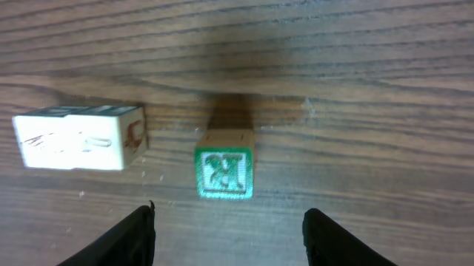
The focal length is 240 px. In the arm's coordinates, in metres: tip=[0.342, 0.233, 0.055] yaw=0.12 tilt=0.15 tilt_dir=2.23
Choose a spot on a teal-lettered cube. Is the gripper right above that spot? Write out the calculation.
Teal-lettered cube: pixel (224, 148)
Spot straight below the gripper: (239, 183)
Gap right in the image: about -0.007 m
Gap up in the image: about 0.018 m
Image right, in the arm's axes = (cos(yaw), sin(yaw)) = (cos(0.12), sin(0.12)) = (0.993, 0.120)
Image up, in the arm's axes = (-sin(yaw), cos(yaw)) = (-0.120, 0.993)
Move = gap right * image right + gap up * image up = -0.007 * (0.993, 0.120) + 0.018 * (-0.120, 0.993) = (-0.009, 0.017) m
Goal = tip + move = (0.342, 0.233) + (-0.009, 0.017) = (0.333, 0.250) m
Distance to move = sqrt((-0.009)^2 + 0.017^2) = 0.019 m
Lined up (within 0.02 m)? 0.019 < 0.02, so yes
